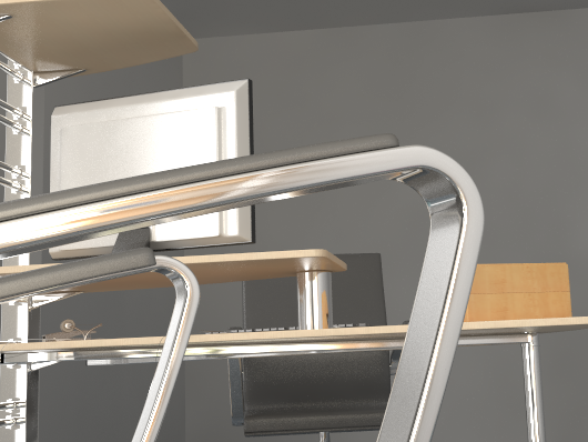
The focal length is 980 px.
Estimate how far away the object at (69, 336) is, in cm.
246.6
